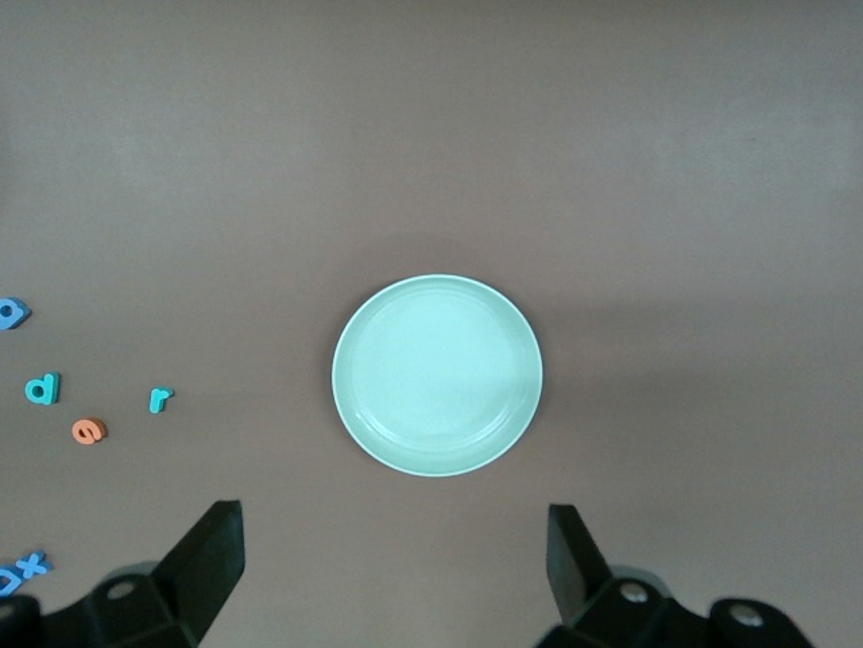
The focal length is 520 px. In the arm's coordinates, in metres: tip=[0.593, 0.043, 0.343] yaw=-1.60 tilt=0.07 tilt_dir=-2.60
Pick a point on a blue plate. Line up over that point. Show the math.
Blue plate: pixel (438, 361)
Spot straight below the gripper: (405, 326)
Offset right in the picture ≈ 0.031 m
Offset up in the picture ≈ -0.035 m
Picture right, in the arm's axes = (cos(yaw), sin(yaw)) = (cos(-1.60), sin(-1.60)) = (-0.029, -1.000)
Picture up, in the arm's axes = (-sin(yaw), cos(yaw)) = (1.000, -0.029)
Move = offset right × picture right + offset up × picture up = 0.031 × (-0.029, -1.000) + (-0.035) × (1.000, -0.029) = (-0.036, -0.030) m
Goal = tip + move = (0.593, 0.043) + (-0.036, -0.030) = (0.557, 0.013) m
Distance to move = √((-0.036)² + (-0.030)²) = 0.047 m
Already lined up (within 0.02 m)? 0.047 ≥ 0.02, so no
